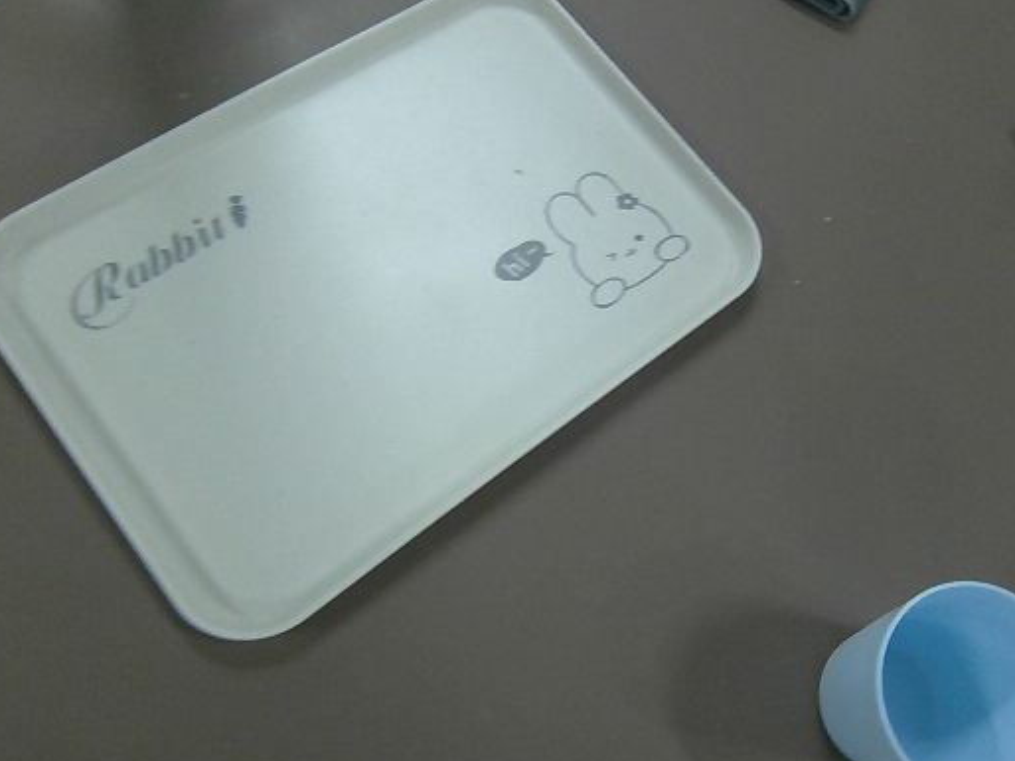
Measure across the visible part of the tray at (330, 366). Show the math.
Physical span ≈ 31.4 cm
Opposite edges: (81, 473), (620, 73)
Span in pixels = √((620 − 81)² + (473 − 73)²) = 671 px
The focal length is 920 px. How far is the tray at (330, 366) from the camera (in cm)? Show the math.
Depth = focal length × physical span ÷ span in pixels = 920 × 31.4 ÷ 671 = 43.1 cm
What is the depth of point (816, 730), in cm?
38.7
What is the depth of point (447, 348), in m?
0.417
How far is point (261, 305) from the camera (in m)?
0.410
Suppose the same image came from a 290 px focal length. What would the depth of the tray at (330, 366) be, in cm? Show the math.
Depth = focal length × physical span ÷ span in pixels = 290 × 31.4 ÷ 671 = 13.6 cm
